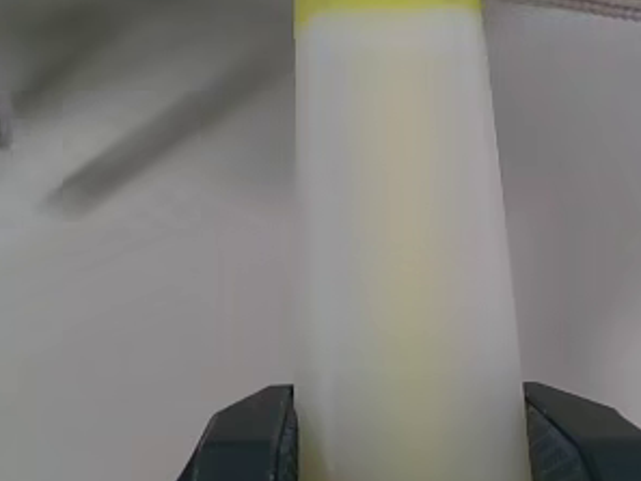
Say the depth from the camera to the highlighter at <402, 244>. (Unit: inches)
Depth: 3.7in.

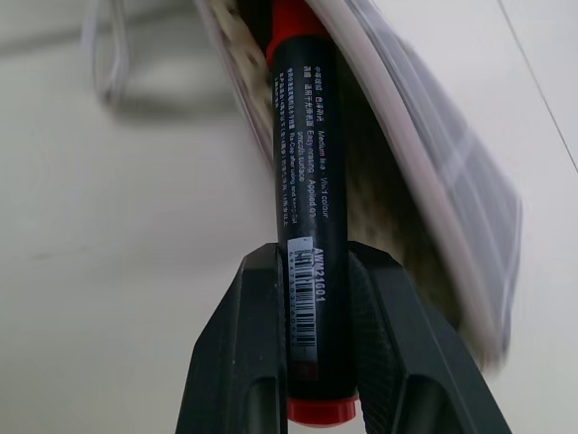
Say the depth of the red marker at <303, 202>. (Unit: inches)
Depth: 3.6in.

